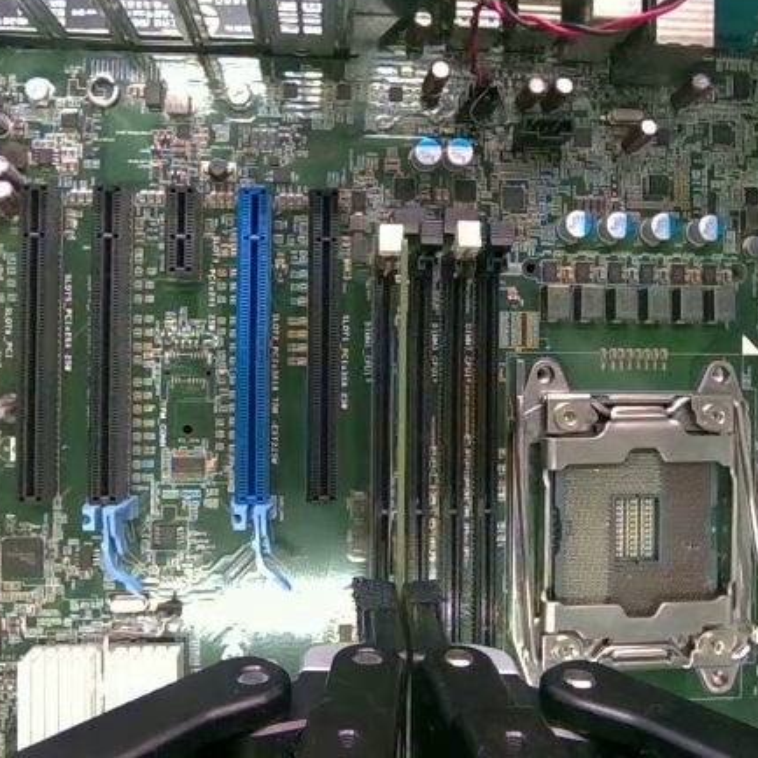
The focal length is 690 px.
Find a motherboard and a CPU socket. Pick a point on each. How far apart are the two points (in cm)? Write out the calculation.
Motherboard: at (247, 338), depth ≈ 20.0 cm
CPU socket: at (639, 566), depth ≈ 21.1 cm
Offset across the image ≈ 13.8 cm
Depth offset = 21.1 - 20.0 = 1.1 cm
Straight-line distance = sqrt(offset across the image^2 + depth offset^2) = sqrt(13.8^2 + 1.1^2) = 13.8 cm
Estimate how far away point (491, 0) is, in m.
0.196
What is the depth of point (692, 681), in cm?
21.4
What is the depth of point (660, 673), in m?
0.214
